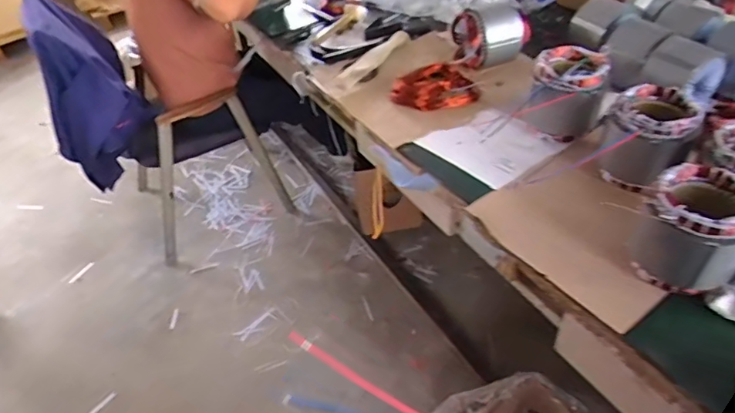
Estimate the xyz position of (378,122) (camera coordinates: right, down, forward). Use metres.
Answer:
(0.028, -0.216, 1.290)

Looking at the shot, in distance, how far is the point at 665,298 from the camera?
2.631 ft

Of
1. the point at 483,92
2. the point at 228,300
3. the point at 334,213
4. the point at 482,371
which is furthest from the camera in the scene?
the point at 334,213

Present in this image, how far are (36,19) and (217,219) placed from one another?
3.387 feet

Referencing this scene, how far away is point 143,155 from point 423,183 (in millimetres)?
1139

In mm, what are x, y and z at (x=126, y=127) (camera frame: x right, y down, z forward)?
(-749, -245, 1580)

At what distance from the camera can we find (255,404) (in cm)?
151.2

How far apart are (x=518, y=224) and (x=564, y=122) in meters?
0.387

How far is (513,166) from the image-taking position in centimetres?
115.4

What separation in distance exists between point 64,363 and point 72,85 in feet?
2.980

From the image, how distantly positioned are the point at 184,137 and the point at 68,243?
0.731m

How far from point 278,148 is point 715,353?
223.7cm

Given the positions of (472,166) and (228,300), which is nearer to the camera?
(472,166)

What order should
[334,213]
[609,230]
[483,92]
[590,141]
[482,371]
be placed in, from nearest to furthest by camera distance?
1. [609,230]
2. [590,141]
3. [483,92]
4. [482,371]
5. [334,213]

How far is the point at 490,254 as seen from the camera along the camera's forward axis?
1.171 meters

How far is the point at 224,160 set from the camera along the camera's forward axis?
2749mm

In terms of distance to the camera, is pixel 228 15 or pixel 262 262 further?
pixel 262 262

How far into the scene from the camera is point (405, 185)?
1253 mm

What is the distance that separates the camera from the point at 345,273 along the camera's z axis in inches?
76.99

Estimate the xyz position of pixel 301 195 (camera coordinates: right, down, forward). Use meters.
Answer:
(-0.318, -0.053, 2.426)

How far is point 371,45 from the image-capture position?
161.6 centimetres

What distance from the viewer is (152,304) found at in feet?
6.305
